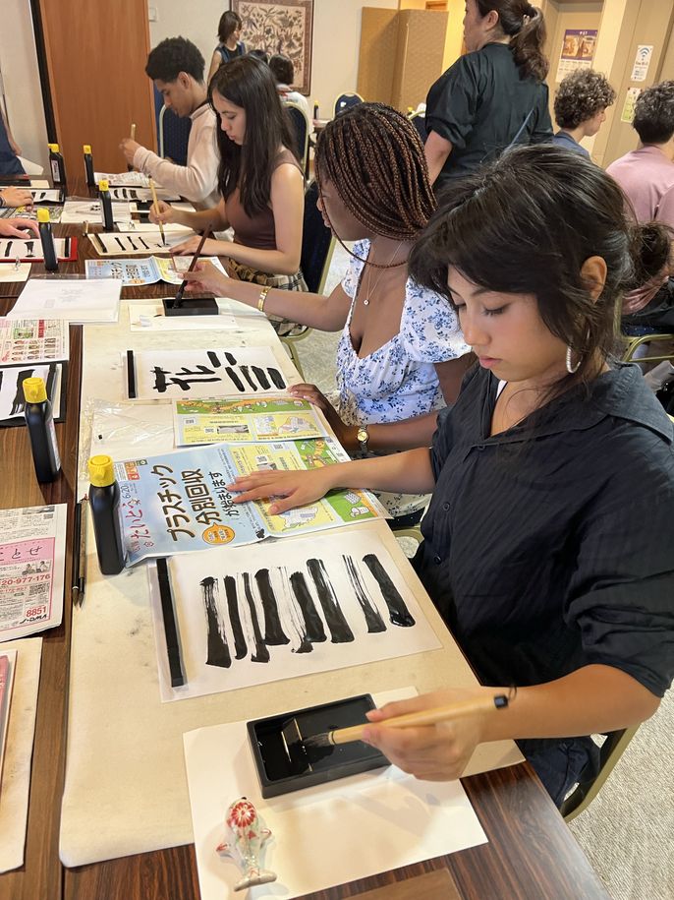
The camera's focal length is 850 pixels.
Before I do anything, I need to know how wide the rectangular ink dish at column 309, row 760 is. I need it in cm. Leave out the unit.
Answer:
7.6
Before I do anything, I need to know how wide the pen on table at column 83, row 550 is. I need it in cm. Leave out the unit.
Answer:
1.0
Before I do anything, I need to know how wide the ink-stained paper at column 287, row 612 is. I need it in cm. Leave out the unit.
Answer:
19.5
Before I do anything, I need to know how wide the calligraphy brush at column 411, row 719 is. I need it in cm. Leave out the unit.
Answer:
1.3
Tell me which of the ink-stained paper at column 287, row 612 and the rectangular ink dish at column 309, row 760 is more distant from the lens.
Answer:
ink-stained paper
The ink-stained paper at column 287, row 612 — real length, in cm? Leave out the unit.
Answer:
31.1
